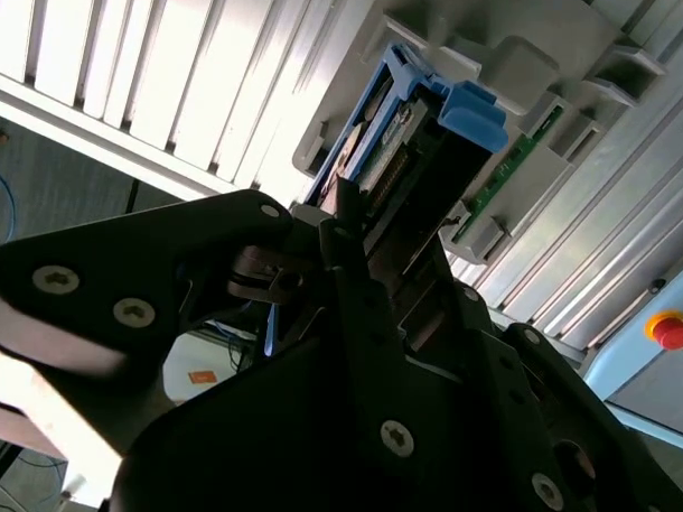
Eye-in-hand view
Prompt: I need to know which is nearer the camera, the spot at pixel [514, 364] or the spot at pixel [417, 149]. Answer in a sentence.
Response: Between the spot at pixel [514, 364] and the spot at pixel [417, 149], the one more in the foreground is the spot at pixel [514, 364].

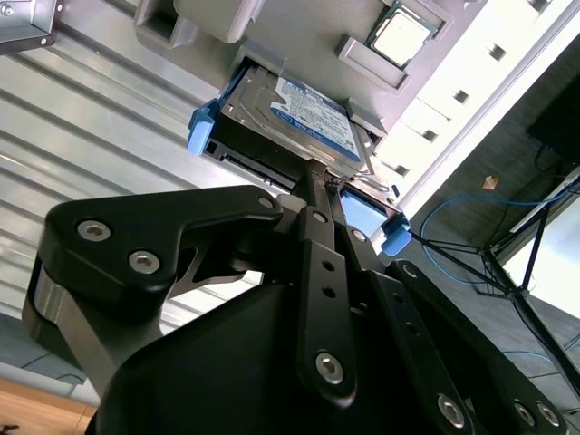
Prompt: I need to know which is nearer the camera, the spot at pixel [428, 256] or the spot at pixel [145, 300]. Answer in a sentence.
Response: Between the spot at pixel [428, 256] and the spot at pixel [145, 300], the one more in the foreground is the spot at pixel [145, 300].

